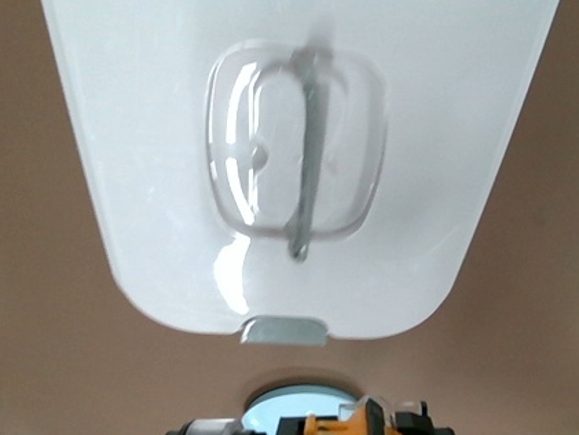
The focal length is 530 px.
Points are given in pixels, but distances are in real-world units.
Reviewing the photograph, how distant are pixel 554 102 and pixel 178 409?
2.061 feet

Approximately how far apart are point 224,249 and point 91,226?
24.7 cm

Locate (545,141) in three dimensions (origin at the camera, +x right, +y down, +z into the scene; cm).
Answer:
(23.2, -6.9, 46.6)

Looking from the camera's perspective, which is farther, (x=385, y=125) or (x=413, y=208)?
(x=413, y=208)

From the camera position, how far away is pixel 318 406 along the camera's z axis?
734 mm

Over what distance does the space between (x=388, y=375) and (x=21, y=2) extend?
0.571 metres

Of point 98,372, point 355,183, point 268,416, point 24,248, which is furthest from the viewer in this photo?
point 268,416

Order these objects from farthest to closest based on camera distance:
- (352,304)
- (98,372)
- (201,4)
(98,372) → (352,304) → (201,4)

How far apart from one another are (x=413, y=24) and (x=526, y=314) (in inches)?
18.98

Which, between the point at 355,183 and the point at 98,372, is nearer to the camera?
the point at 355,183

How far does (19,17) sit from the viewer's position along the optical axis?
1.363ft

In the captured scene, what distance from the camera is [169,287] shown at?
1.222ft

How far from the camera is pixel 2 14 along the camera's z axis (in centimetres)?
41.5

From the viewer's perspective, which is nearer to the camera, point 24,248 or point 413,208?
point 413,208

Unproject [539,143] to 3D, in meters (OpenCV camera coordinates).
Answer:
(0.227, -0.067, 0.467)

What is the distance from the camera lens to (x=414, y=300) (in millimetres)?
377

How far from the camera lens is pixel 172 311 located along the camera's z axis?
39.1 centimetres

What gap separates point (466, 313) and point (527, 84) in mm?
402

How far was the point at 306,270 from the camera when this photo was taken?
0.357 m

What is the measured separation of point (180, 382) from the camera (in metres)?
0.720

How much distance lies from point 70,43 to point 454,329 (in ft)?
1.743

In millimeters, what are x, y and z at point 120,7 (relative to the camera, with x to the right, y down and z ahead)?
(-75, -93, 253)

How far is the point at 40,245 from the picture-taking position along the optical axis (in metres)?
0.560
